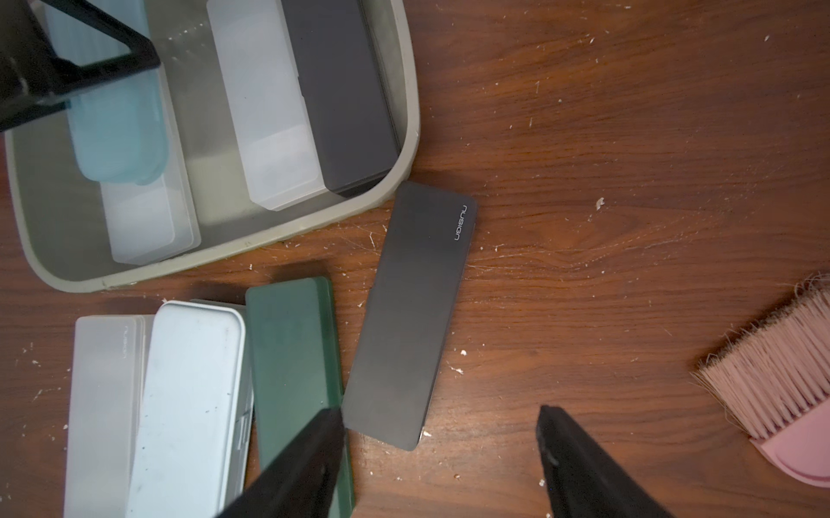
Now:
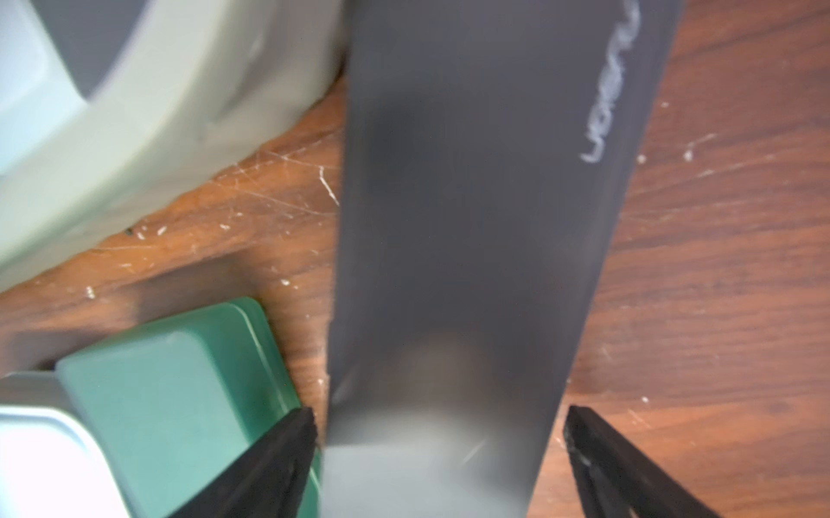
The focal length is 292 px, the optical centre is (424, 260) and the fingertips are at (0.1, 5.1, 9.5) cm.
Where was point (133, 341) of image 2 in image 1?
[282, 283]
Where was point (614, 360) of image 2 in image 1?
[470, 325]
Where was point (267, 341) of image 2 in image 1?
[330, 299]
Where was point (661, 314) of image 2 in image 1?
[487, 307]
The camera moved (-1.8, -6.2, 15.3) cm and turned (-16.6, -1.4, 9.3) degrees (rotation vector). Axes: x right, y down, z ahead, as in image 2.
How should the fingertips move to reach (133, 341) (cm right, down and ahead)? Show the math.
Same point in image 1: (282, 283)
Lens distortion: small
Corrected for the turn = (282, 283) rotated by (16.6, 1.4, -9.3) degrees = (288, 220)
Shift in x = 288 - 133 = 155 px
Pixels from centre = 288 - 424 = -136 px
Depth = (focal length * move right - pixels from centre * move ahead) / shift = (292 * (-1.8) - (-136) * 15.3) / 155 = (-525.6 - (-2080.8)) / 155 = 1555.2 / 155 = 10.0 cm
Right of the camera ~ -10.1 cm
Down from the camera ~ 2.6 cm
From the fingertips = (right, down, depth) - fingertips = (-10.1, 2.6, 10.0) - (0.1, 5.1, 9.5) = (-10.2, -2.5, 0.5) cm
Between the fingers? no
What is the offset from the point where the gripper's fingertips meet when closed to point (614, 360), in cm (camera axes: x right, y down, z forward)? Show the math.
Same point in image 1: (470, 325)
Lens distortion: small
Corrected for the turn = (470, 325) rotated by (16.6, 1.4, -9.3) degrees = (479, 231)
Shift in x = 479 - 614 = -135 px
Pixels from centre = 479 - 424 = 55 px
Depth = (focal length * move right - pixels from centre * move ahead) / shift = (292 * (-1.8) - 55 * 15.3) / (-135) = (-525.6 - 841.5) / (-135) = -1367.1 / (-135) = 10.1 cm
Right of the camera ~ 6.6 cm
Down from the camera ~ 3.3 cm
From the fingertips = (right, down, depth) - fingertips = (6.6, 3.3, 10.1) - (0.1, 5.1, 9.5) = (6.5, -1.8, 0.6) cm
Between the fingers? no
